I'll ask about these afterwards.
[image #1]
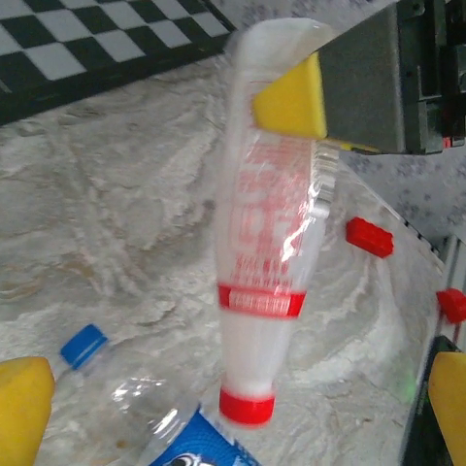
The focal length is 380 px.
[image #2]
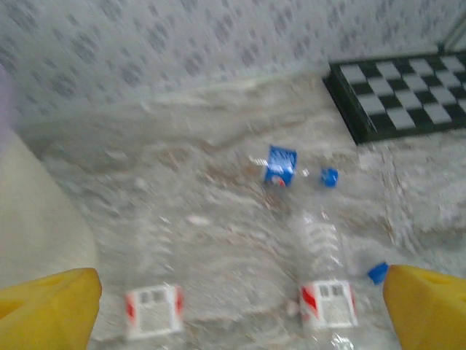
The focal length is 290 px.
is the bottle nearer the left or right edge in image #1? left
